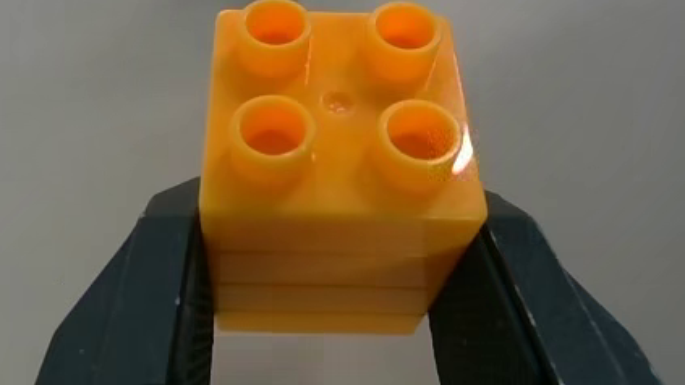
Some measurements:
How far away from the viewer does the orange cube sit, in inches? No need to be exact.

3

